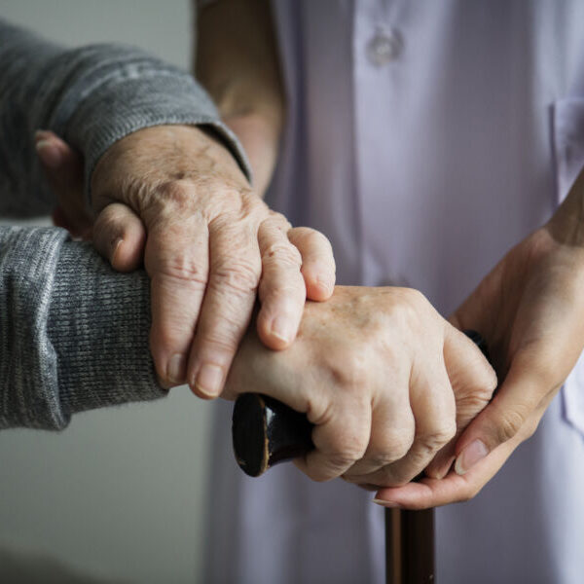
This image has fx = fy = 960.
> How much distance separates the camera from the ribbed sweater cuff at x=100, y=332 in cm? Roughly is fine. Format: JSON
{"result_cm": 49}
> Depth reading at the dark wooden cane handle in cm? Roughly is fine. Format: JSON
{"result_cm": 45}
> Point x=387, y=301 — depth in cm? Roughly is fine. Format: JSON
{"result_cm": 48}
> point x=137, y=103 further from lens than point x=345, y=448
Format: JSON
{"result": true}
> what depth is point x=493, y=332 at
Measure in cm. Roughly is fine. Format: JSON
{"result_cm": 63}
